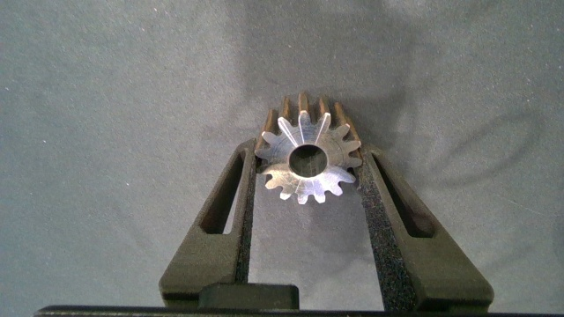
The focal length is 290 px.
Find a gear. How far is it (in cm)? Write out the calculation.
Position in the image: (306, 154)
Edges: (279, 128), (341, 189)
Span in the image = √((341 − 279)² + (189 − 128)²) = 87 px
Physical span ≈ 3.6 cm
Distance = focal length × physical span ÷ span in the image = 290 × 3.6 ÷ 87 = 12.0 cm
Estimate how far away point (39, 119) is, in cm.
14.1
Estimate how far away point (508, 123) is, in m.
0.130
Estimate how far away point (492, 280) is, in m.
0.181
